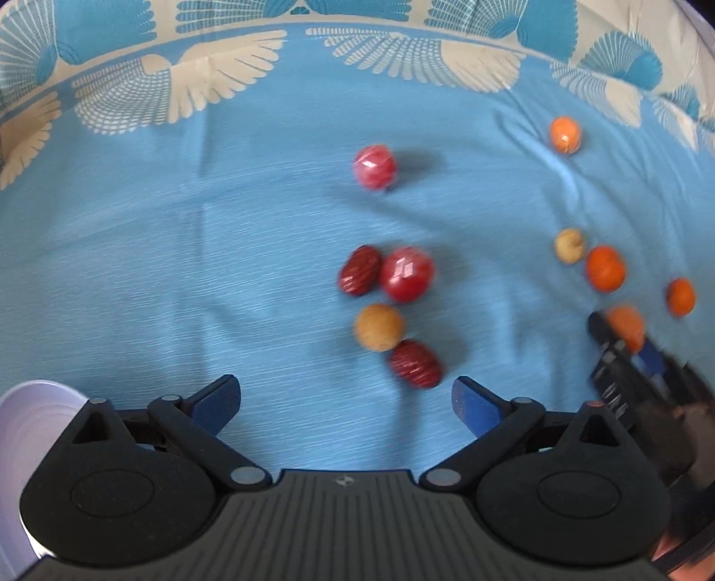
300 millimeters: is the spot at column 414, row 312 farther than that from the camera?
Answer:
No.
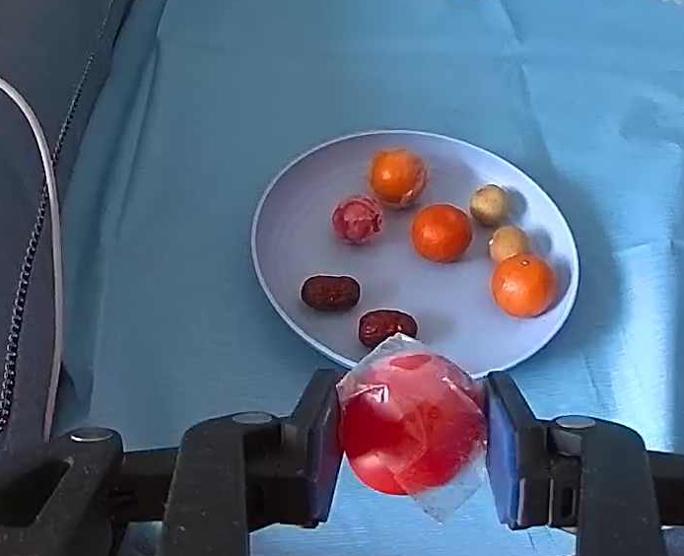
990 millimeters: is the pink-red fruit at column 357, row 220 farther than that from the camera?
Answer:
No.
